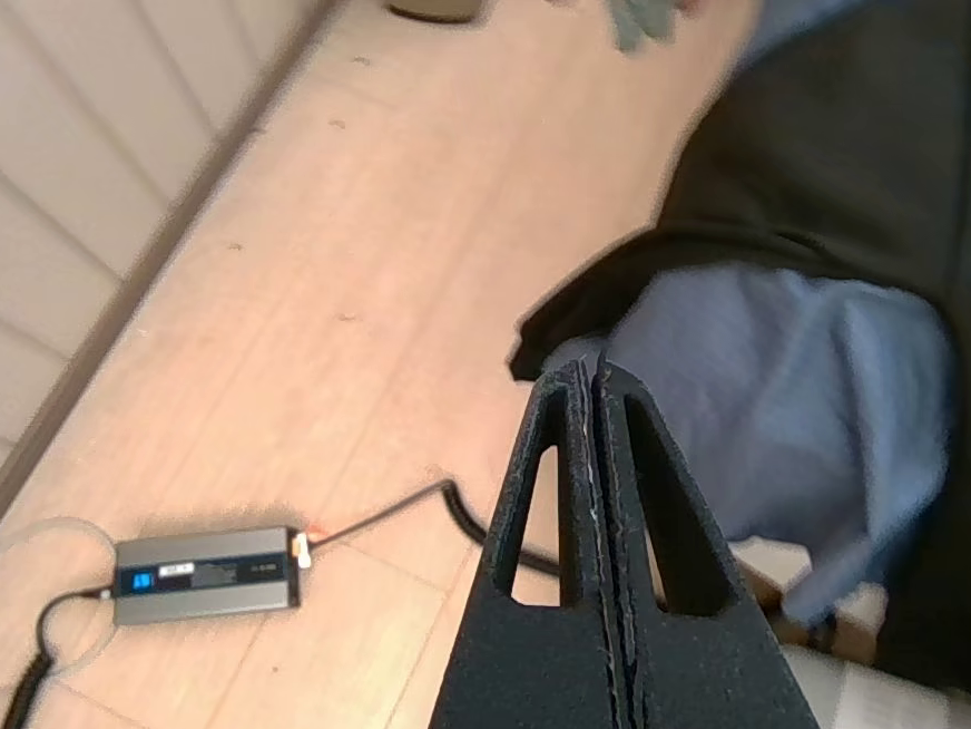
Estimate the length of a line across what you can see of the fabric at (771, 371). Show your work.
Actual size ≈ 20.9 cm
Edge pixels: (675, 272), (916, 521)
Size in the image = √((916 − 675)² + (521 − 272)²) = 347 px
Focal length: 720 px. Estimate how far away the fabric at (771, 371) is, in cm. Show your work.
Depth = focal length × actual size ÷ size in the image = 720 × 20.9 ÷ 347 = 43.4 cm
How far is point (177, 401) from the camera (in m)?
1.004
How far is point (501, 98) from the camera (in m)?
1.171
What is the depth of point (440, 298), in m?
1.054
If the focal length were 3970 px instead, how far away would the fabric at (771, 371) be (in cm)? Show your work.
Depth = focal length × actual size ÷ size in the image = 3970 × 20.9 ÷ 347 = 239.1 cm
